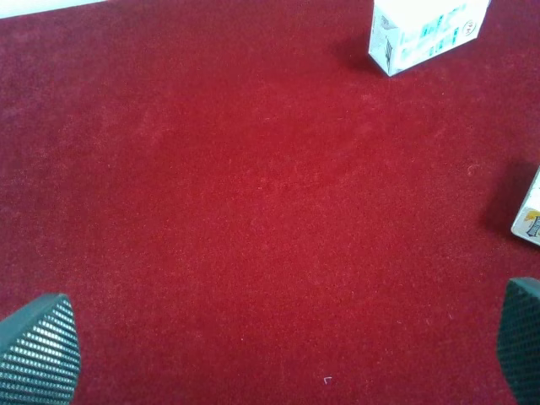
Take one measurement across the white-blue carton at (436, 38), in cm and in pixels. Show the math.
Actual span ≈ 11.4 cm
Edge pixels: (369, 38), (475, 38)
Apparent span = 475 - 369 = 106 px
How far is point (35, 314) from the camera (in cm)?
10.4
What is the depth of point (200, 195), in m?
0.45
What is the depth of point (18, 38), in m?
0.59
